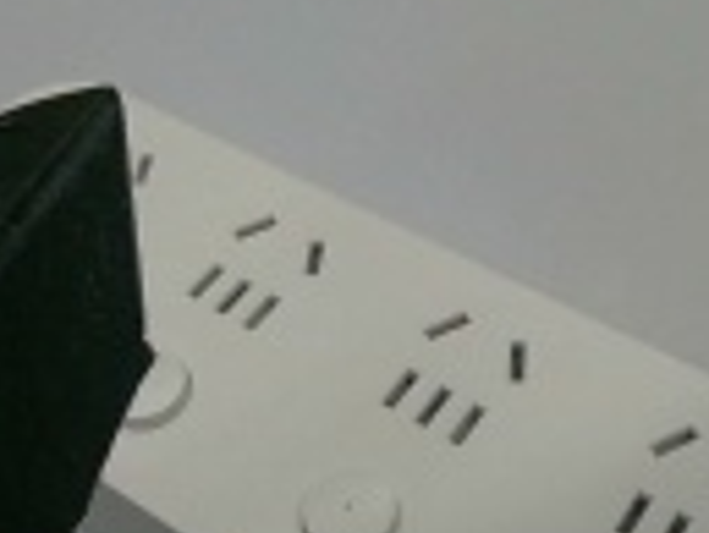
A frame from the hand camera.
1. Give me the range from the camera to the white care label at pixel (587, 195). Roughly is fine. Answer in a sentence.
I don't see any white care label in this image.
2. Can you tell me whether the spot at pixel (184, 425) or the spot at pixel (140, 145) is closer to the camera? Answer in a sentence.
In the comparison between the spot at pixel (184, 425) and the spot at pixel (140, 145), the closer to the camera is the spot at pixel (184, 425).
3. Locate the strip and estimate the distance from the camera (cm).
(519, 469), 18cm
